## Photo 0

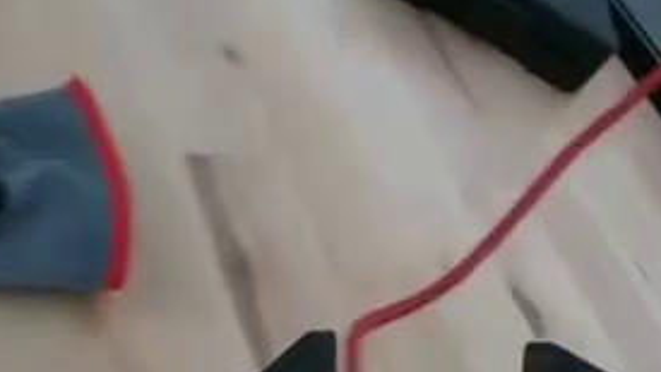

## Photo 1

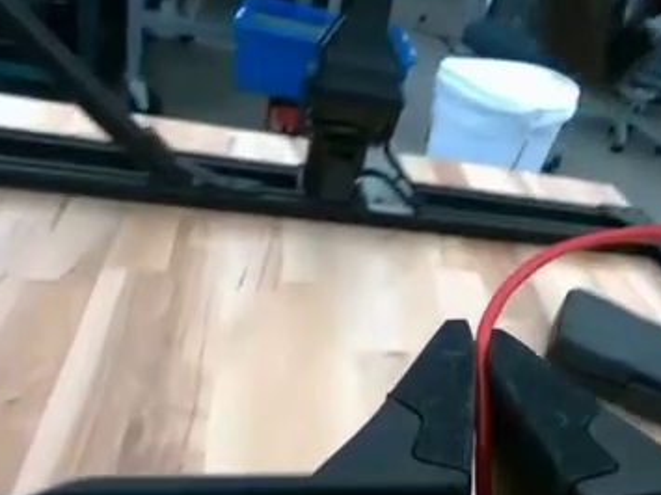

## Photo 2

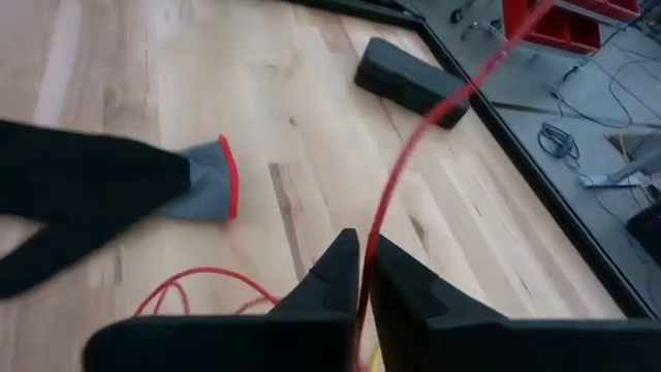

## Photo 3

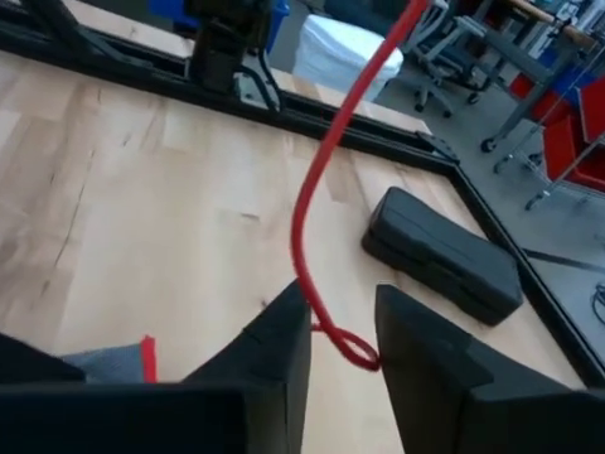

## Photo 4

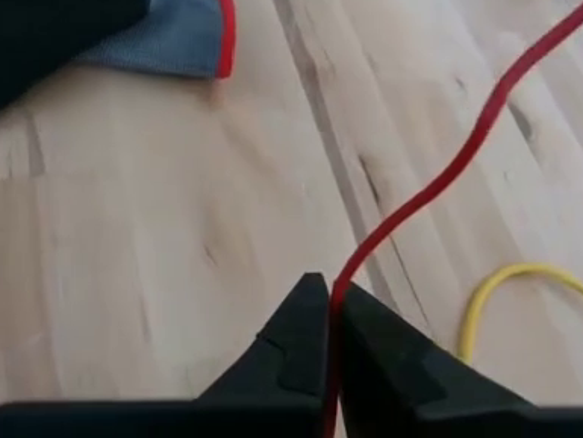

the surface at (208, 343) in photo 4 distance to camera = 16.9 centimetres
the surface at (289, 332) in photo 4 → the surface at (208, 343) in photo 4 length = 9.9 centimetres
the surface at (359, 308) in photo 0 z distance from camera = 28.7 centimetres
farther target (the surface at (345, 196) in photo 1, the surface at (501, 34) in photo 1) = The surface at (501, 34) in photo 1
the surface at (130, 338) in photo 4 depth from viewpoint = 16.0 centimetres
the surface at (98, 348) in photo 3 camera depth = 23.2 centimetres
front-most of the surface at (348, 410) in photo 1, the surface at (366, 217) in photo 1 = The surface at (348, 410) in photo 1
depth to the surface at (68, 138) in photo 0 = 24.8 centimetres
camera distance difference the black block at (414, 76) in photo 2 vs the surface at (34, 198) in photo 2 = 22.6 centimetres
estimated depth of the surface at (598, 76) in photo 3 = 258.8 centimetres
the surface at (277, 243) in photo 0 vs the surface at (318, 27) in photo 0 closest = The surface at (277, 243) in photo 0
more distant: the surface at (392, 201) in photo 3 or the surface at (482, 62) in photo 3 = The surface at (482, 62) in photo 3
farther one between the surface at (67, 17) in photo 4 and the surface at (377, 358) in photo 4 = The surface at (67, 17) in photo 4
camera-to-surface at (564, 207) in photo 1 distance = 64.8 centimetres
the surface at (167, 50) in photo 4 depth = 19.8 centimetres
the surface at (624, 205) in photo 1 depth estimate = 70.1 centimetres
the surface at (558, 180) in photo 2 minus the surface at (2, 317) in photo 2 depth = 183.5 centimetres
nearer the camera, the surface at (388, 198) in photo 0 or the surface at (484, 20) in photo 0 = The surface at (388, 198) in photo 0
